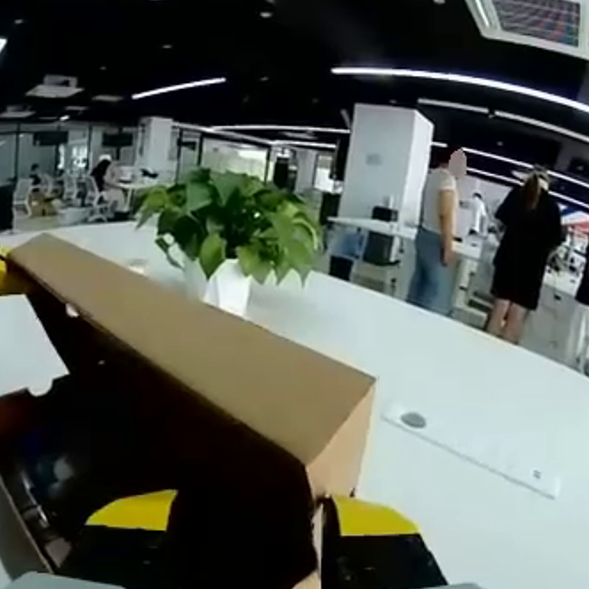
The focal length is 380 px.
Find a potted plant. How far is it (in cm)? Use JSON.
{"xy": [238, 227], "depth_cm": 67.9}
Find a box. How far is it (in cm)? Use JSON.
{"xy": [274, 431], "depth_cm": 10.6}
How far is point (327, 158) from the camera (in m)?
5.836
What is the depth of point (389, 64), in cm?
338.8
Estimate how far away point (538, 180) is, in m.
2.030
